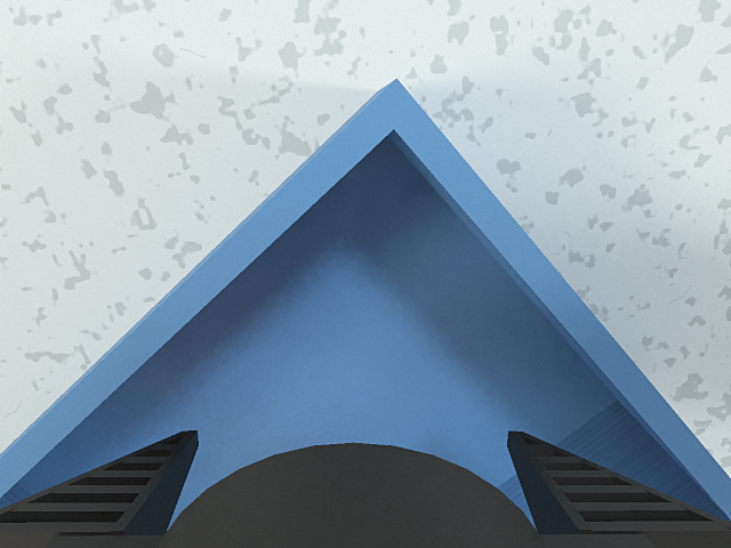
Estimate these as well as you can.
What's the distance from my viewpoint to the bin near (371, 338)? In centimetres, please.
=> Around 21.4 centimetres
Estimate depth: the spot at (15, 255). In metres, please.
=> Around 0.202 metres
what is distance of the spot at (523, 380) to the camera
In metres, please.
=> Around 0.223 metres
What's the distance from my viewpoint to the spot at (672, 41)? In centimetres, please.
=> Around 18.6 centimetres
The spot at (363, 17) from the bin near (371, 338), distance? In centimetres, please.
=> Around 12.2 centimetres
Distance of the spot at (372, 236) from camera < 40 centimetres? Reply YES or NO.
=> YES
